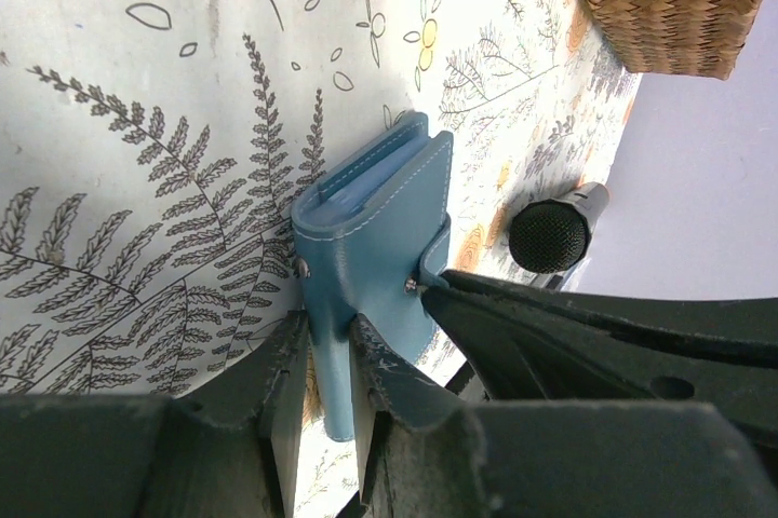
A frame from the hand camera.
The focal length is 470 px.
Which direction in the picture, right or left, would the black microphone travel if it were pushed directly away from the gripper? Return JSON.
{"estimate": "right"}
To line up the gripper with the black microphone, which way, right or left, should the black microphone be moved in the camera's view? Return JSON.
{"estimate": "left"}
